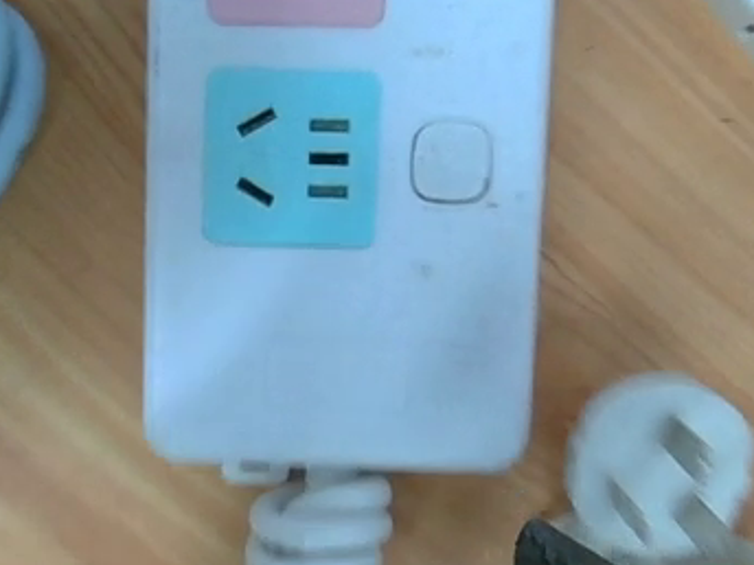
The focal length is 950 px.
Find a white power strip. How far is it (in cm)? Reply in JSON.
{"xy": [347, 93], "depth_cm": 18.2}
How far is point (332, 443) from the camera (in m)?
0.191
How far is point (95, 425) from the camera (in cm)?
22.2
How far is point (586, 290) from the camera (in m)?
0.215
